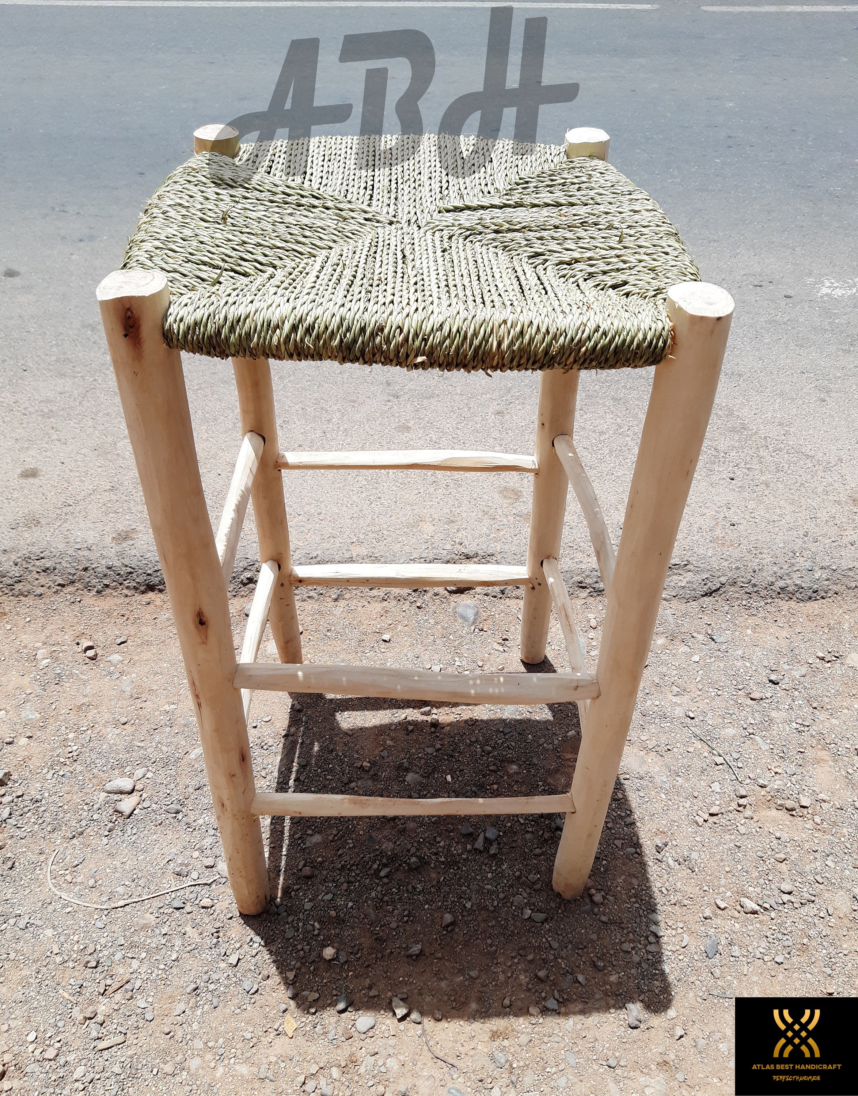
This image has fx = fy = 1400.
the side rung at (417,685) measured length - 0.33 metres
